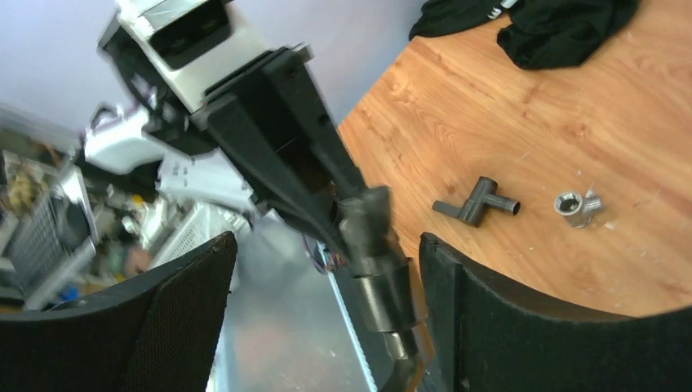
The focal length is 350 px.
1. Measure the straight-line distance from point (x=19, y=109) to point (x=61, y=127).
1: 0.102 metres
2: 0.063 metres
2: 0.063 metres
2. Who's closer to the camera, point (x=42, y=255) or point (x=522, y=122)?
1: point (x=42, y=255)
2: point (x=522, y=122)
2: point (x=522, y=122)
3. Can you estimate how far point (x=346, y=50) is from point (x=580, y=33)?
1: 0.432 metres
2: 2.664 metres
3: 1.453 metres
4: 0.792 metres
1: 0.432 metres
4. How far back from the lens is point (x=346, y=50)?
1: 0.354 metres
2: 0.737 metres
2: 0.737 metres
